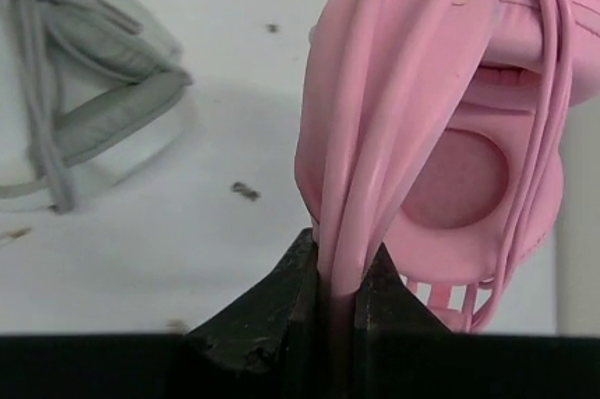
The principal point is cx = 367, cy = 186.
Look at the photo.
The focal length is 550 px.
> Estimate the camera-relative 3D coordinates of the headphones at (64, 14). Units: cm. Axes: x right, y down, z forward.
(-19.6, -11.1, 35.2)
> Assuming the axes x right, y down, z forward, what is the location of the round padded earcup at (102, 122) in cm relative to the camera?
(-17.0, -4.1, 35.1)
